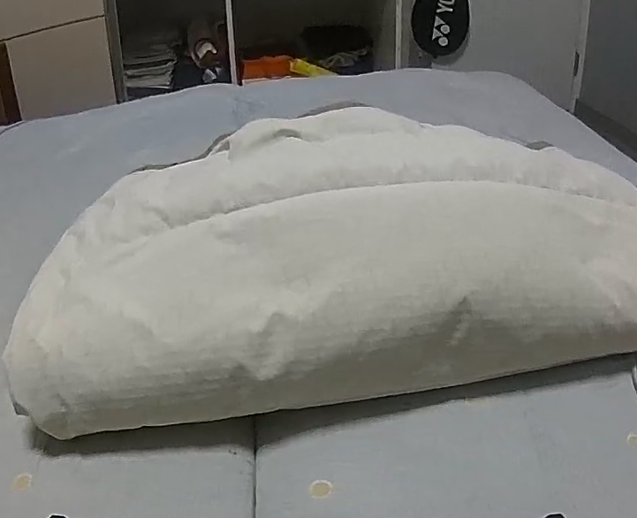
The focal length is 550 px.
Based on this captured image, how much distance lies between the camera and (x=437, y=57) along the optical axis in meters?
2.120

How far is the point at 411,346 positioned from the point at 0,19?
1.721m

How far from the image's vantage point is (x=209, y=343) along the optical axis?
0.977ft

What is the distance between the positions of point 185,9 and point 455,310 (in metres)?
1.961

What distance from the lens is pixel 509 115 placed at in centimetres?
91.6

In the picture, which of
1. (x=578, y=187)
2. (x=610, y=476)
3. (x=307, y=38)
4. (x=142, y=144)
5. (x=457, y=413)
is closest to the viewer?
(x=610, y=476)

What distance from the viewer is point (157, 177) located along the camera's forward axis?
1.385 feet

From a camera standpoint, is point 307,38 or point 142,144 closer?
point 142,144

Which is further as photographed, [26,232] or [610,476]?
[26,232]

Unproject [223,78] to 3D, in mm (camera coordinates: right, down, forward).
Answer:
(-327, -656, 1850)

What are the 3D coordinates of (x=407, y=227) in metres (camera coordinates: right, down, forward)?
(0.056, -0.021, 0.339)

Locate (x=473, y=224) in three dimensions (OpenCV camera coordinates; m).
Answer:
(0.100, -0.025, 0.345)

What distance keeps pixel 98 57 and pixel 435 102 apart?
1111 millimetres

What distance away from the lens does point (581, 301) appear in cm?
33.3

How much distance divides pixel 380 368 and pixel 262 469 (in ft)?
0.306

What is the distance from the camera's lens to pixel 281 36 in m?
2.085

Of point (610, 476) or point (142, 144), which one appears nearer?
point (610, 476)

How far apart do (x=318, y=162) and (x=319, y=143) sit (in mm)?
50

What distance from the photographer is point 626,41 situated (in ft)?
6.352

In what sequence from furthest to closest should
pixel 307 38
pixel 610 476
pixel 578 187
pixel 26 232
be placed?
pixel 307 38 → pixel 26 232 → pixel 578 187 → pixel 610 476

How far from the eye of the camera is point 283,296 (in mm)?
315

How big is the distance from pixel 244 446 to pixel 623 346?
0.277 meters

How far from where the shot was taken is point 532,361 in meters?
0.341
